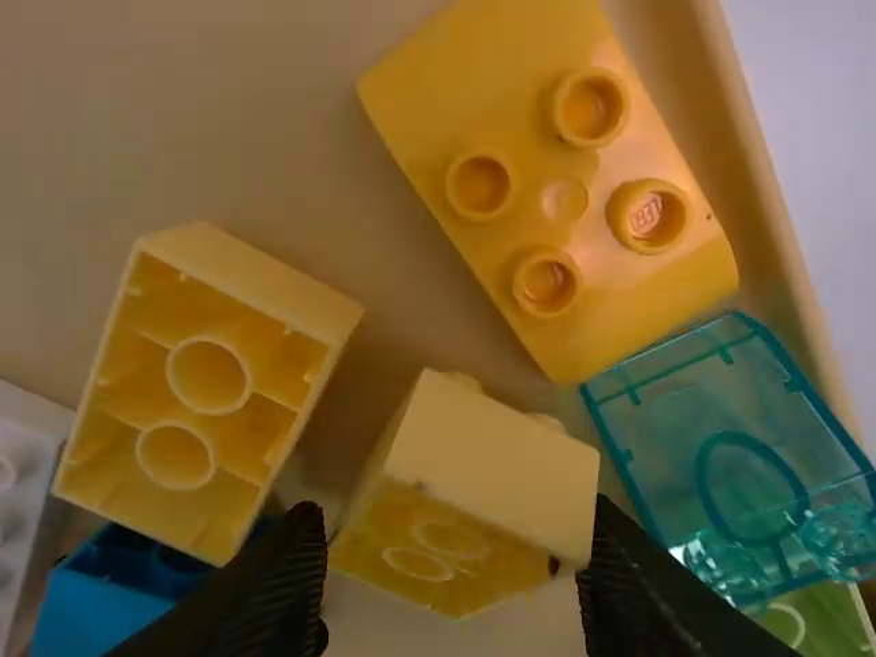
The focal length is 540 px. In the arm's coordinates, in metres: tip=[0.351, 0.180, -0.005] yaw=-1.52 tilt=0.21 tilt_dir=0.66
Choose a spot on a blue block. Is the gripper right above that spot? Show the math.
Blue block: pixel (103, 602)
Where the gripper would land: (452, 527)
Error right in the picture ~ -0.056 m
Error up in the picture ~ -0.007 m
Picture right, in the arm's axes = (cos(yaw), sin(yaw)) = (cos(-1.52), sin(-1.52)) = (0.051, -0.999)
Picture up, in the arm's axes = (-sin(yaw), cos(yaw)) = (0.999, 0.051)
Move = error right * picture right + error up * picture up = -0.056 * (0.051, -0.999) + (-0.007) * (0.999, 0.051) = (-0.010, 0.056) m
Goal = tip + move = (0.351, 0.180) + (-0.010, 0.056) = (0.341, 0.236) m
Distance to move = sqrt((-0.010)**2 + 0.056**2) = 0.057 m
Lined up (within 0.02 m)? 0.057 >= 0.02, so no
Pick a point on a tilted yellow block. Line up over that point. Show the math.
Tilted yellow block: pixel (479, 467)
Where the gripper would land: (452, 527)
Error right in the picture ~ 0.005 m
Error up in the picture ~ 0.020 m
Picture right, in the arm's axes = (cos(yaw), sin(yaw)) = (cos(-1.52), sin(-1.52)) = (0.051, -0.999)
Picture up, in the arm's axes = (-sin(yaw), cos(yaw)) = (0.999, 0.051)
Move = error right * picture right + error up * picture up = 0.005 * (0.051, -0.999) + 0.020 * (0.999, 0.051) = (0.020, -0.004) m
Goal = tip + move = (0.351, 0.180) + (0.020, -0.004) = (0.371, 0.176) m
Distance to move = sqrt(0.020**2 + (-0.004)**2) = 0.02040 m
Already lined up (within 0.02 m)? 0.02040 >= 0.02, so no
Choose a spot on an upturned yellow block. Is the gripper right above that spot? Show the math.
Upturned yellow block: pixel (199, 385)
Where the gripper would land: (452, 527)
Error right in the picture ~ -0.041 m
Error up in the picture ~ 0.028 m
Picture right, in the arm's axes = (cos(yaw), sin(yaw)) = (cos(-1.52), sin(-1.52)) = (0.051, -0.999)
Picture up, in the arm's axes = (-sin(yaw), cos(yaw)) = (0.999, 0.051)
Move = error right * picture right + error up * picture up = -0.041 * (0.051, -0.999) + 0.028 * (0.999, 0.051) = (0.026, 0.042) m
Goal = tip + move = (0.351, 0.180) + (0.026, 0.042) = (0.377, 0.222) m
Distance to move = sqrt(0.026**2 + 0.042**2) = 0.049 m
Lined up (within 0.02 m)? 0.049 >= 0.02, so no
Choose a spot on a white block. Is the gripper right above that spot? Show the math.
White block: pixel (28, 479)
Where the gripper would land: (452, 527)
Error right in the picture ~ -0.085 m
Error up in the picture ~ 0.002 m
Picture right, in the arm's axes = (cos(yaw), sin(yaw)) = (cos(-1.52), sin(-1.52)) = (0.051, -0.999)
Picture up, in the arm's axes = (-sin(yaw), cos(yaw)) = (0.999, 0.051)
Move = error right * picture right + error up * picture up = -0.085 * (0.051, -0.999) + 0.002 * (0.999, 0.051) = (-0.002, 0.085) m
Goal = tip + move = (0.351, 0.180) + (-0.002, 0.085) = (0.349, 0.265) m
Distance to move = sqrt((-0.002)**2 + 0.085**2) = 0.085 m
Lined up (within 0.02 m)? 0.085 >= 0.02, so no
